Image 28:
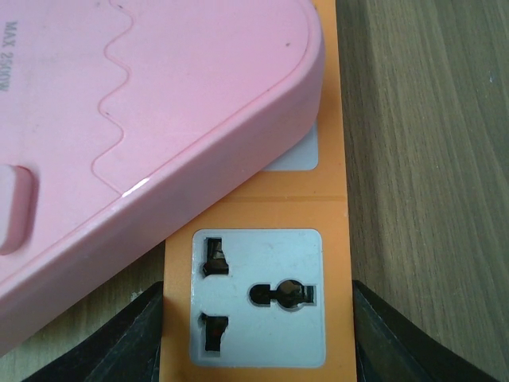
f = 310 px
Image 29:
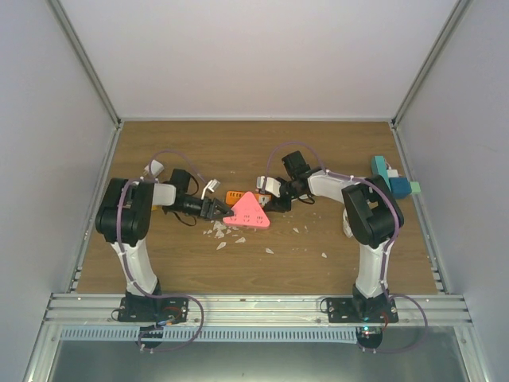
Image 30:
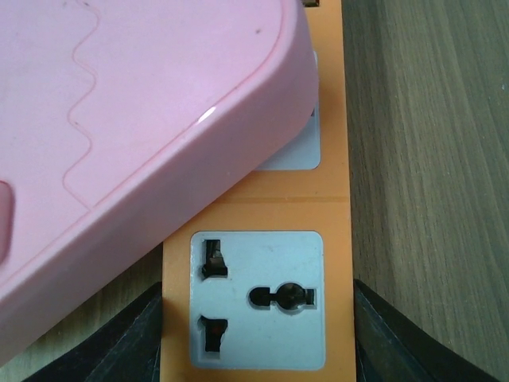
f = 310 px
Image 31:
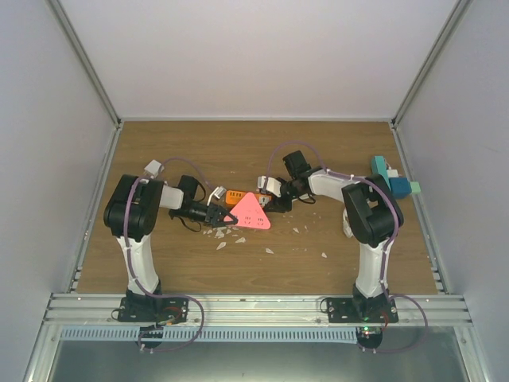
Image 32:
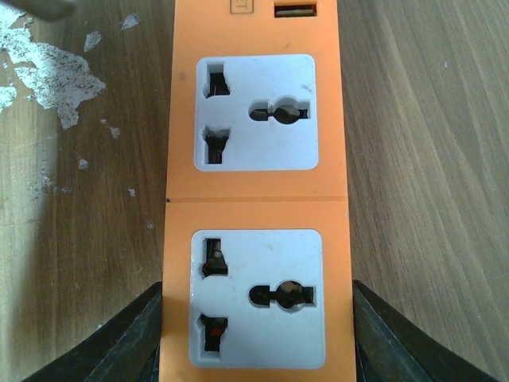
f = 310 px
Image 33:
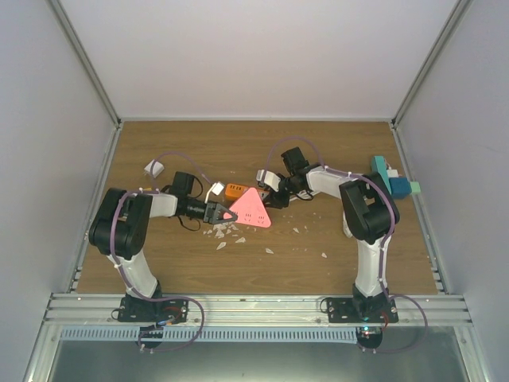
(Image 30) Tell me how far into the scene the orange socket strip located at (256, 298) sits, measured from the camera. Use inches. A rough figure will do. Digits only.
3
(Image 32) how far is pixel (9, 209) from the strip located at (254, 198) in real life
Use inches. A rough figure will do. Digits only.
4
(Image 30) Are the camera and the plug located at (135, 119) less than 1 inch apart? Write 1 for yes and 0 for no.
0
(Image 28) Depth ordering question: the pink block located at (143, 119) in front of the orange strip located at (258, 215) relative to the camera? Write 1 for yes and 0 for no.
1
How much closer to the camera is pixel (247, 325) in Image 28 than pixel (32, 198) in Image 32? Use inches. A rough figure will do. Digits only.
2
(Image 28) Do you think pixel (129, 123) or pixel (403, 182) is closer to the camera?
pixel (129, 123)
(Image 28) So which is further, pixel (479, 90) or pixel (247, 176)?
pixel (479, 90)
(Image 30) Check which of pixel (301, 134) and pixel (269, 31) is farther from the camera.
pixel (301, 134)
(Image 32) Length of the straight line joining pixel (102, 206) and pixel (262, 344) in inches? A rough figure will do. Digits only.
3
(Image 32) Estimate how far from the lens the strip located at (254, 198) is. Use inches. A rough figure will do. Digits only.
3
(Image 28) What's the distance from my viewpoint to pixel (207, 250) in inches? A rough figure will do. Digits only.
3
